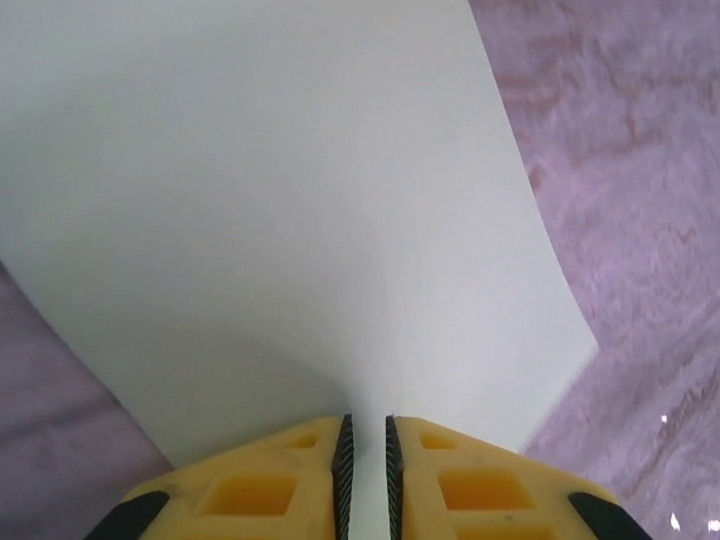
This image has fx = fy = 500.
The surface at (x=663, y=357) lies at roughly 6.7 inches from the camera.
The camera's distance to the surface at (x=13, y=112) comes out to 2.4 inches.
The surface at (x=633, y=207) appears at a camera distance of 5.8 inches.
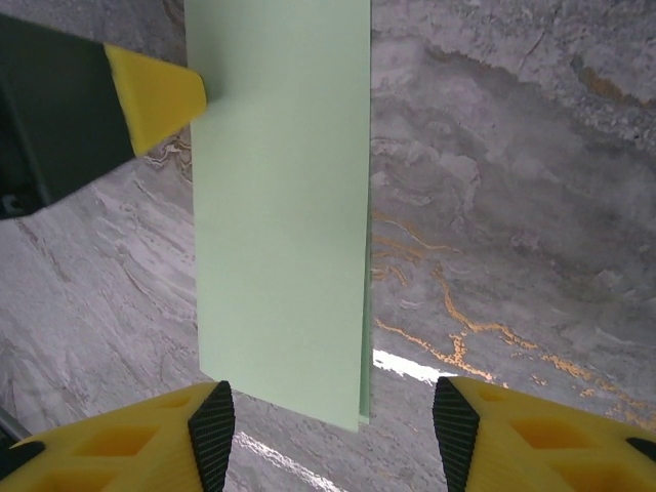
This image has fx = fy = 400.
The surface at (x=619, y=386) lies at roughly 4.2 inches from the camera.
The camera's distance to the surface at (x=416, y=445) comes out to 5.7 inches.
The surface at (x=136, y=264) appears at a camera distance of 9.1 inches.
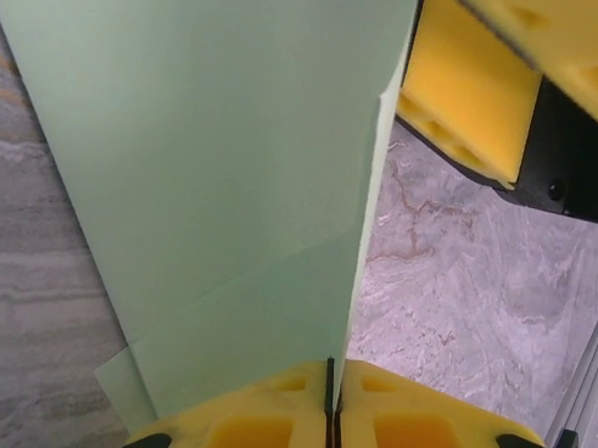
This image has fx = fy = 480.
The surface at (x=101, y=138) lies at roughly 2.9 inches from the camera.
The camera's distance to the surface at (x=536, y=330) comes out to 11.7 inches.
The surface at (x=446, y=95) appears at a camera distance of 4.1 inches.
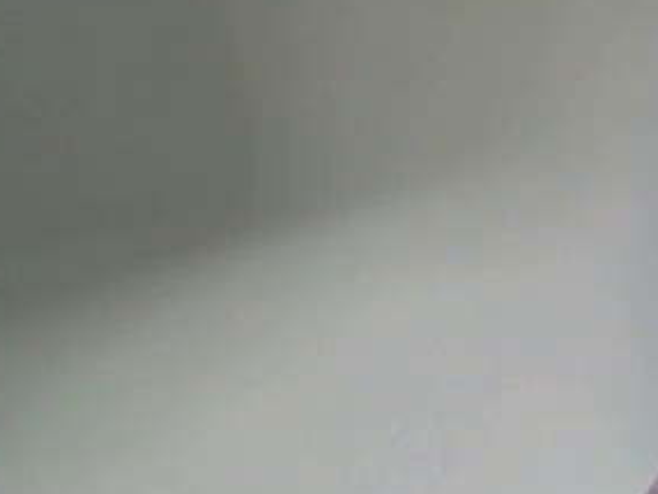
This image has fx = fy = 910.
The surface at (x=63, y=453) lies at roughly 4.1 inches from the camera.
The camera's distance to the surface at (x=364, y=217) comes out to 4.8 inches.
The surface at (x=562, y=72) appears at a camera distance of 5.5 inches.
